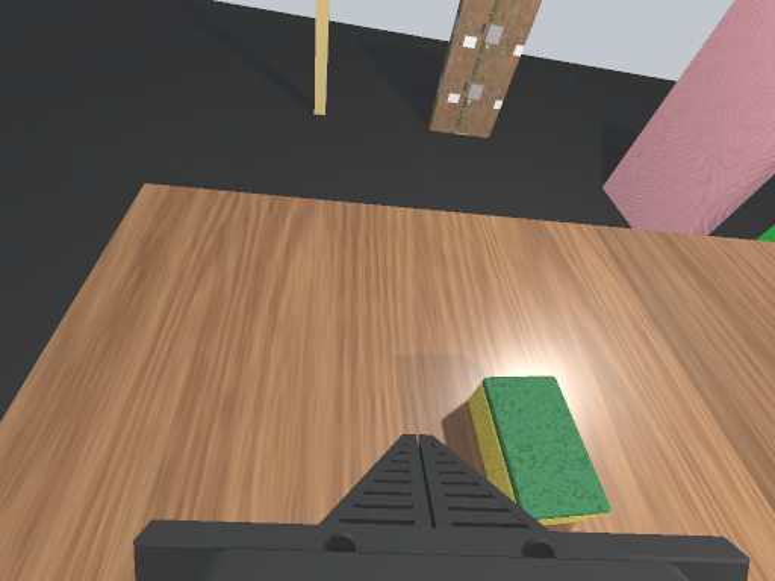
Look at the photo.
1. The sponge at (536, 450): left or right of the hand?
right
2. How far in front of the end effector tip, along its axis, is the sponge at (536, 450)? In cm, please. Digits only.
12.3
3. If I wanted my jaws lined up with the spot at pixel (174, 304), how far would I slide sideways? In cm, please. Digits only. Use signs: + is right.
-19.3
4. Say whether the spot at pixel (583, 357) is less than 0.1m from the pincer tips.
No.
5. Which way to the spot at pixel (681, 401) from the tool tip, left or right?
right
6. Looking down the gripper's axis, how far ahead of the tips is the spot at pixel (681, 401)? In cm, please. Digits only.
21.7
